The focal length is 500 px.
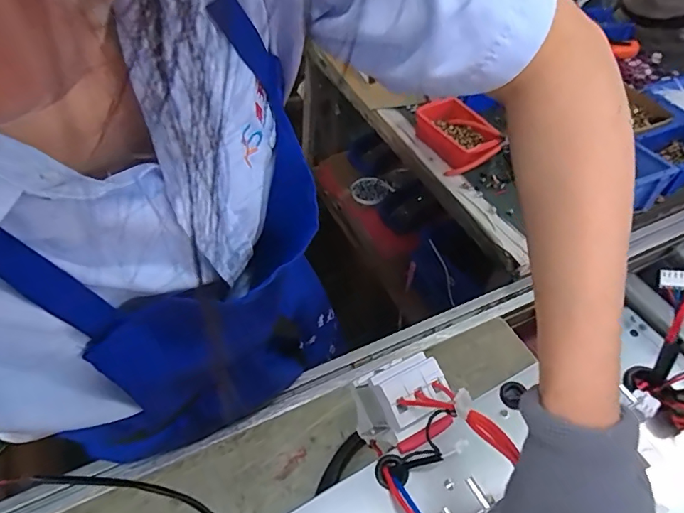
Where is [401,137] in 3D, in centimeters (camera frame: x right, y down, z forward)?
(11.3, -22.7, 94.5)

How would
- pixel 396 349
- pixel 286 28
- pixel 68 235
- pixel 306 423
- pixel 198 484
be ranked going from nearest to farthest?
pixel 68 235
pixel 286 28
pixel 198 484
pixel 306 423
pixel 396 349

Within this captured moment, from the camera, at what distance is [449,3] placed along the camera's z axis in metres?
0.271

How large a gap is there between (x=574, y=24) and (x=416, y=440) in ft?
1.019

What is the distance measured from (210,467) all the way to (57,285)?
40.9 centimetres

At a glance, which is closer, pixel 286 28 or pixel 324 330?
pixel 286 28

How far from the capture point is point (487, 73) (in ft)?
0.946

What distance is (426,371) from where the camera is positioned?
40.3 centimetres

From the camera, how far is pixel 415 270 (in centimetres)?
106.8

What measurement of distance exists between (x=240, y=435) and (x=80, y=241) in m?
0.431

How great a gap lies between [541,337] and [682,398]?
23.4 cm

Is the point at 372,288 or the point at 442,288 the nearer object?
the point at 442,288

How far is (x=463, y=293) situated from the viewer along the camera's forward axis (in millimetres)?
959

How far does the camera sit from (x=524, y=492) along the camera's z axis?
26.1cm

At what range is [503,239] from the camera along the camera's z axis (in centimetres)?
78.6

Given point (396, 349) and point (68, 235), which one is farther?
point (396, 349)

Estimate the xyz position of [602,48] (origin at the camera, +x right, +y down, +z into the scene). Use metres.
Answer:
(0.151, -0.121, 0.288)

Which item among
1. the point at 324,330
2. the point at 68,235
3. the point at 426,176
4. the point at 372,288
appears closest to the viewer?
the point at 68,235

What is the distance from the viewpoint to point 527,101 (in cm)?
28.8

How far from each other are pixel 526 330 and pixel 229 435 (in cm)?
42.2

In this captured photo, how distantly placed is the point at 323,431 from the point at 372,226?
0.763 m

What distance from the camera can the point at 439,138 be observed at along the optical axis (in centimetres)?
91.2

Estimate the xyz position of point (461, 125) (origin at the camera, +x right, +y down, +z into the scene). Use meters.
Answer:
(0.223, -0.244, 0.926)
